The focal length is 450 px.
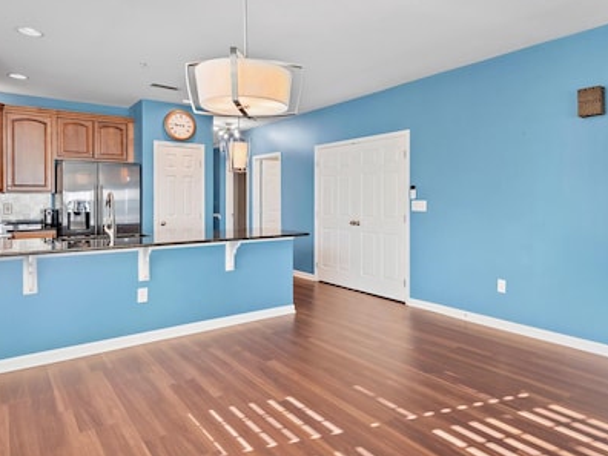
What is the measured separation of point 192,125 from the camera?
6580mm

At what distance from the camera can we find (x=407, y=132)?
198 inches

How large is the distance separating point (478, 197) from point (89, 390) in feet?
11.6

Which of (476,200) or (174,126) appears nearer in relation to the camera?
(476,200)

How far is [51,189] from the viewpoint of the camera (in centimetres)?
605

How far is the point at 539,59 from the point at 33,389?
14.9 feet

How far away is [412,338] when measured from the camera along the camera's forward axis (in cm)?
396

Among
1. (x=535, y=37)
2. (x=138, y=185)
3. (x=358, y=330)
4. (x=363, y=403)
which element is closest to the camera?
(x=363, y=403)

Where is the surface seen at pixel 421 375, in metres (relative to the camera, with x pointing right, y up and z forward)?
(0.83, -1.02, 3.16)

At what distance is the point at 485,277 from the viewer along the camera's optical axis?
13.9 ft

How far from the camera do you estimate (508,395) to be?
9.14 feet

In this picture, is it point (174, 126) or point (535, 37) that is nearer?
point (535, 37)

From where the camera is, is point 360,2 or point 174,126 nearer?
point 360,2

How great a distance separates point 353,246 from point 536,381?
3.25 meters

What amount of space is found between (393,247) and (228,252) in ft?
6.63

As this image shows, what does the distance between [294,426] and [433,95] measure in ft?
11.8

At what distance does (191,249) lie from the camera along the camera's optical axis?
169 inches

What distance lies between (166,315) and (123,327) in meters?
0.35

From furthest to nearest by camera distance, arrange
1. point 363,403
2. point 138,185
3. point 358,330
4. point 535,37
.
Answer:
point 138,185 > point 358,330 > point 535,37 > point 363,403

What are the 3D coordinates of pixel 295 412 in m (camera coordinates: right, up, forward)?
(-0.03, -1.06, 2.70)

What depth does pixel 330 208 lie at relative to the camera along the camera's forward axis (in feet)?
20.9

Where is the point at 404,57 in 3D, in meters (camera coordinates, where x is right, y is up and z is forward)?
(0.96, 1.61, 4.10)

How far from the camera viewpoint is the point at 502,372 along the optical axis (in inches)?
124
